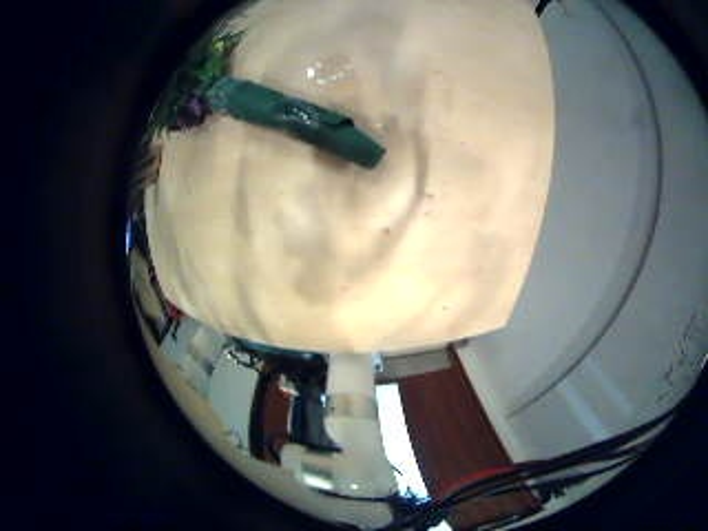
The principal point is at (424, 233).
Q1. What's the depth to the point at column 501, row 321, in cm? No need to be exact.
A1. 33 cm.

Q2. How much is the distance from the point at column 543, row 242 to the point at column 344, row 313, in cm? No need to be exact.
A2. 93 cm.

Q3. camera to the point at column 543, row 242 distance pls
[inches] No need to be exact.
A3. 30 in.

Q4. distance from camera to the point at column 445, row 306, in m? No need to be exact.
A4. 0.27 m.

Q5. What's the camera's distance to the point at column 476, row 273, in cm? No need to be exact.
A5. 26 cm.

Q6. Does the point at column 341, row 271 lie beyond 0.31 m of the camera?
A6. No.

